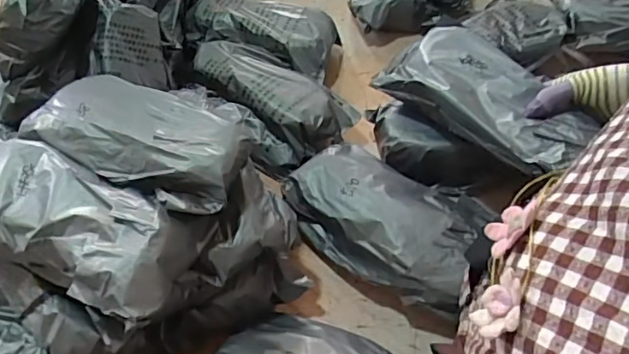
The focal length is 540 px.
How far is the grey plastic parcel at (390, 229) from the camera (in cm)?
67.1
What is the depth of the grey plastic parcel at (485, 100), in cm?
65.3
